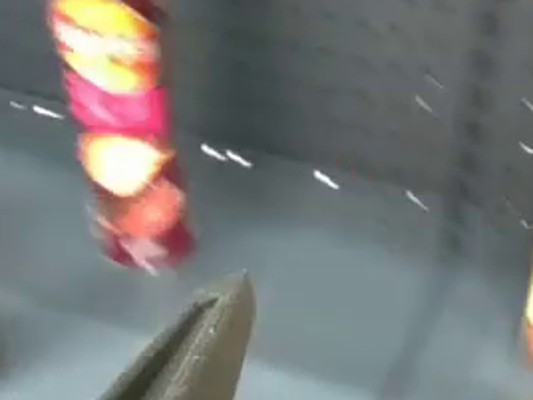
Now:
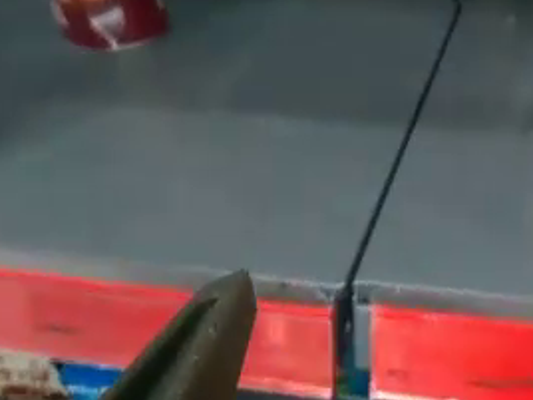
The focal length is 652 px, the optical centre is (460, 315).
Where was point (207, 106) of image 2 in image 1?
hidden
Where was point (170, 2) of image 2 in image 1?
[196, 219]
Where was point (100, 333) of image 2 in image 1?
out of view
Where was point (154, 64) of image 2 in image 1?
[175, 291]
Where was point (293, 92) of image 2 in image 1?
[293, 343]
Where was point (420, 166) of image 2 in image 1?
out of view
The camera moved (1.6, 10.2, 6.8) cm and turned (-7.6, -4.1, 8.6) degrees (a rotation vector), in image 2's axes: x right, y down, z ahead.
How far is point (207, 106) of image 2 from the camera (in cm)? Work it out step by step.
Same point in image 1: hidden, so can't triangulate
Estimated depth ≈ 36.1 cm
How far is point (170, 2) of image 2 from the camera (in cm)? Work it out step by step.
Same point in image 1: (196, 219)
Lens distortion: small
Without the rotation = (196, 219) rotated by (7.6, 4.1, -8.6) degrees = (225, 170)
Disparity in y = 170 - 2 = 168 px
Pixels from centre = 170 - 315 = -145 px
Depth = (focal length × move down - pixels from centre × move ahead) / disparity = (652 × 10.2 - (-145) × 6.8) / 168 = (6650.4 - (-986)) / 168 = 7636.4 / 168 = 45.5 cm
